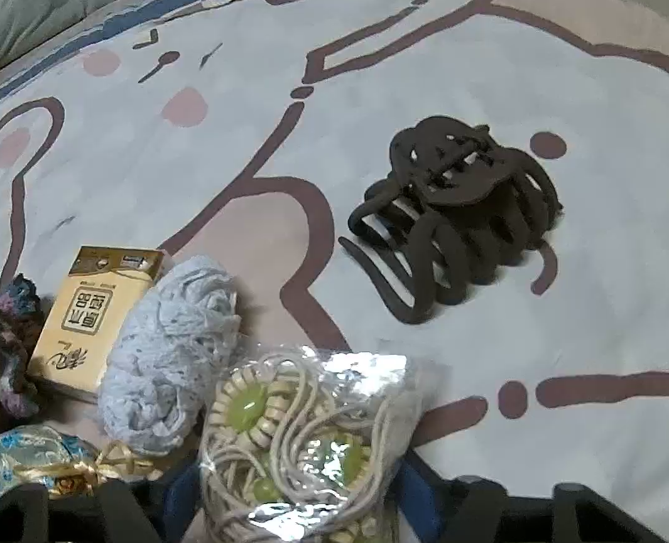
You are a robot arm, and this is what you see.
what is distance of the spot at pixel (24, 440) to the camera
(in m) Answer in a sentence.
The distance between the lens and the spot at pixel (24, 440) is 0.155 m.

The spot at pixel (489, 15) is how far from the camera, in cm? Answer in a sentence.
In camera coordinates, the spot at pixel (489, 15) has a depth of 27.0 cm.

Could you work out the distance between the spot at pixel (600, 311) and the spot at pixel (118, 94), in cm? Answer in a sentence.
The direct distance between the spot at pixel (600, 311) and the spot at pixel (118, 94) works out to 33.7 cm.

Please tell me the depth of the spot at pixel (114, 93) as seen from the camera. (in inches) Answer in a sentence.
From the lens, the spot at pixel (114, 93) is about 12.2 in away.

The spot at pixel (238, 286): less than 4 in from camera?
no

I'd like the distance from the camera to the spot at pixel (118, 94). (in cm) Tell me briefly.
The spot at pixel (118, 94) sits 30.9 cm from the camera.

